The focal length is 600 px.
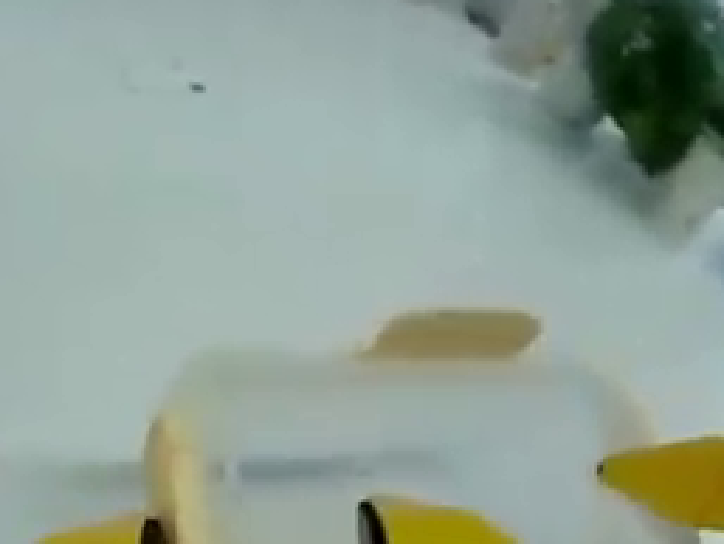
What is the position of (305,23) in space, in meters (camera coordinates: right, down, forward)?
(-0.059, -0.286, 0.649)

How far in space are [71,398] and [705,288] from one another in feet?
2.00

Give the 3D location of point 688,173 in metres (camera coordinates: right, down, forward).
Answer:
(0.385, -0.106, 0.615)

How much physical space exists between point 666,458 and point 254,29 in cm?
55.1

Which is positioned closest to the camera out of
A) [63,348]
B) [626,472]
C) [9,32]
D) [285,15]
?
[626,472]

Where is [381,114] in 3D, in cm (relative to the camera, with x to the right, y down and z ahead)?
(2.0, -14.0, 52.3)

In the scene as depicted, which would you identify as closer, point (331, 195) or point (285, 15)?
point (331, 195)

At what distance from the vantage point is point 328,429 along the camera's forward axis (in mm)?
225

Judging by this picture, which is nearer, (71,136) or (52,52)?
(71,136)

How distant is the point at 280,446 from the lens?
0.21 meters

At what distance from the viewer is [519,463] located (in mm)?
260

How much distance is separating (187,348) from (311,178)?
0.17 metres

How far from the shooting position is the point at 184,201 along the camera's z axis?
1.013 ft

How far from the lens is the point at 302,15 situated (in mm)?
676

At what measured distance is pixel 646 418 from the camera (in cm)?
34.0

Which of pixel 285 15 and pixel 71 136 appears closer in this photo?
pixel 71 136

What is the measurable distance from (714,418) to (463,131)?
358 millimetres

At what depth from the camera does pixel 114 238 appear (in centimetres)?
26.4

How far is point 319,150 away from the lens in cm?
41.6

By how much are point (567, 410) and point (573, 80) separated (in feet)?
2.00

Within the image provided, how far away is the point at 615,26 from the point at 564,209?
258 millimetres

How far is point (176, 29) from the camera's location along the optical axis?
0.49m

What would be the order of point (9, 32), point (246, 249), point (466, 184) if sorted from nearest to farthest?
1. point (246, 249)
2. point (9, 32)
3. point (466, 184)
